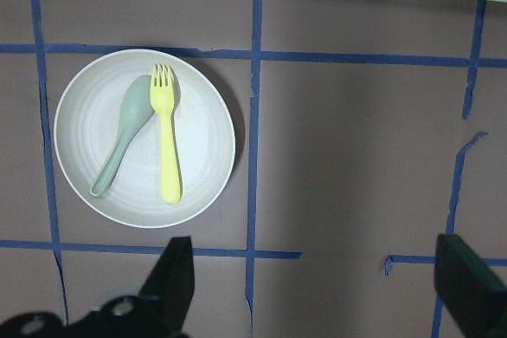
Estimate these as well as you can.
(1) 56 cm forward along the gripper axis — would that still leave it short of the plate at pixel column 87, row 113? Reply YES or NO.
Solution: NO
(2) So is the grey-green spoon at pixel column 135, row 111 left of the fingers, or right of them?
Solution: left
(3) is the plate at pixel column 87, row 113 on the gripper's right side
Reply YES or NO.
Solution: NO
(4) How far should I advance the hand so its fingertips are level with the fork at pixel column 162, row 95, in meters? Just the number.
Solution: 0.286
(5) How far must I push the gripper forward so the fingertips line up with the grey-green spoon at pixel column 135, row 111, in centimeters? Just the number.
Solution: 28.9
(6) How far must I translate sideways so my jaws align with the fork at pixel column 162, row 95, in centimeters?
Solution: 14.9 left
